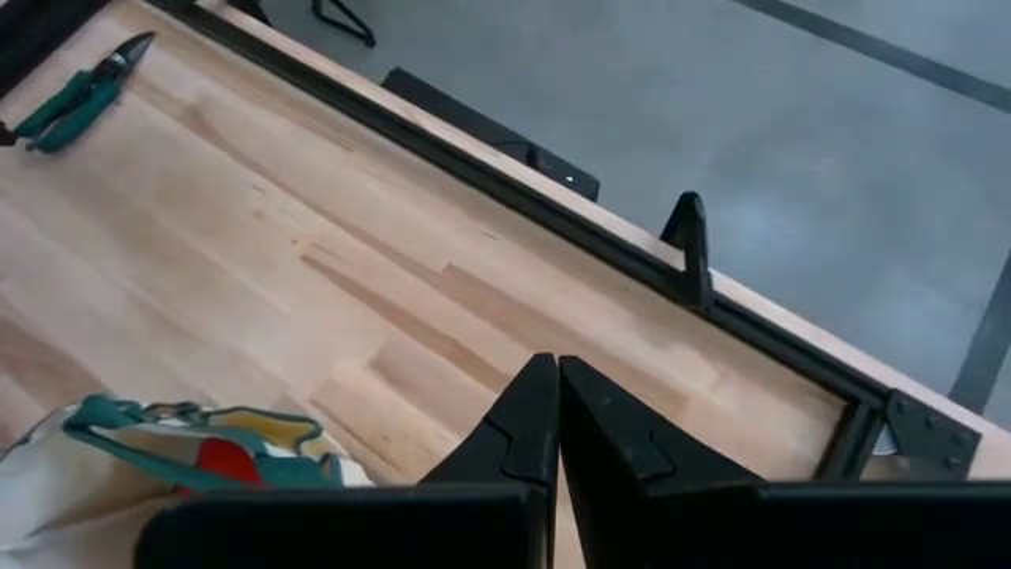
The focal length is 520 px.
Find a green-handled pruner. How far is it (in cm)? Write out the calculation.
Pixel: (60, 119)
Endpoints: (27, 149), (154, 37)
Size in pixels = √((154 − 27)² + (149 − 37)²) = 169 px
Physical size ≈ 16.9 cm
Distance from the camera = focal length × physical size ÷ size in pixels = 520 × 16.9 ÷ 169 = 52.0 cm
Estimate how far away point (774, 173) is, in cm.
138.3
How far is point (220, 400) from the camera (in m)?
0.421
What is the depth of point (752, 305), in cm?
40.0
